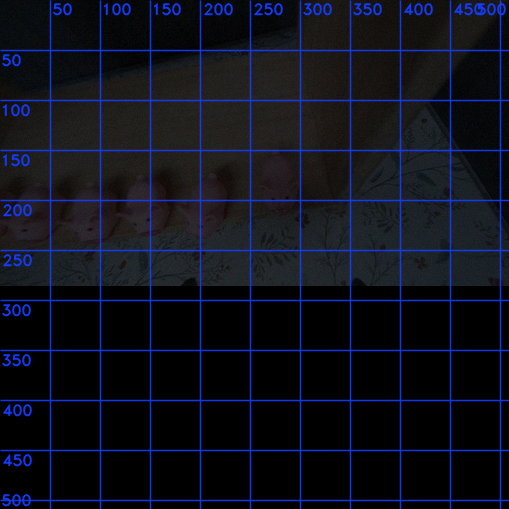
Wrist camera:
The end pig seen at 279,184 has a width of 33 mm.
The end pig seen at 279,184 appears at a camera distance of 167 mm.
